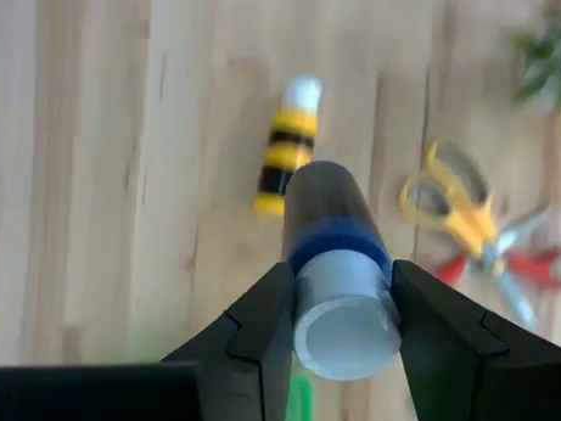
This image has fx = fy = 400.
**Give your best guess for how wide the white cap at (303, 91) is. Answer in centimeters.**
2.5

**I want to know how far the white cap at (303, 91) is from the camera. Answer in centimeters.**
28.5

